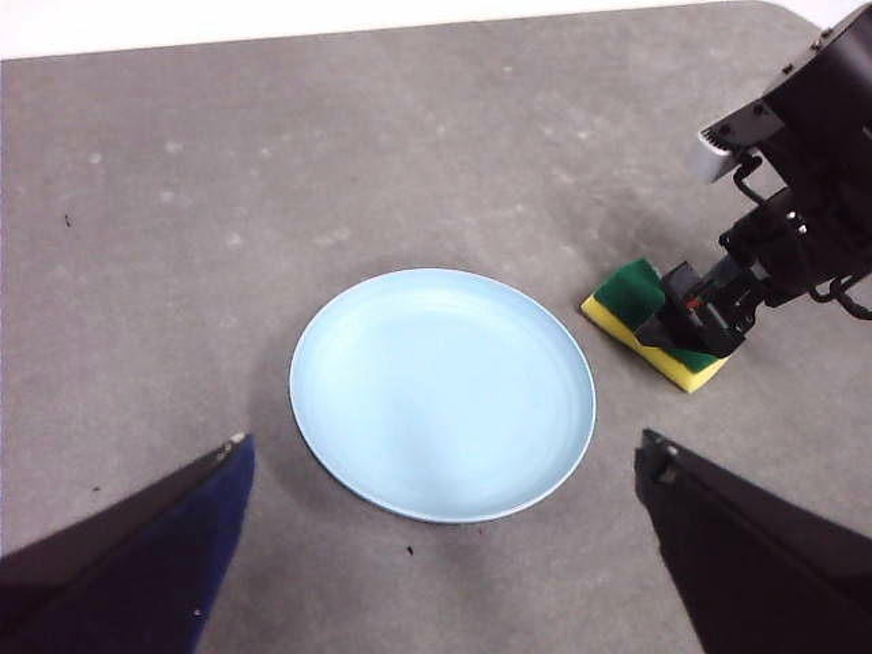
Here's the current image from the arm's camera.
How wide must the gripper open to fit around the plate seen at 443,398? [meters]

0.202 meters

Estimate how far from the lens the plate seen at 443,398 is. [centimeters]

42.4 centimeters

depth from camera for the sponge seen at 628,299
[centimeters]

46.0 centimeters

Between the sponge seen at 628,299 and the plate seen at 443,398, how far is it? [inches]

6.2 inches

